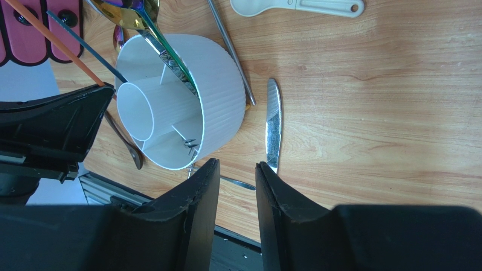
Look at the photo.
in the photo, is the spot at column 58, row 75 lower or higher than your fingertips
higher
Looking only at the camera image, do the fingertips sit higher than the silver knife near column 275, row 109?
no
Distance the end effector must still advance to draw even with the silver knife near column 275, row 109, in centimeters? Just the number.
12.2
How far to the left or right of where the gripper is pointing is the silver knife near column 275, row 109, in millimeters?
right: 44
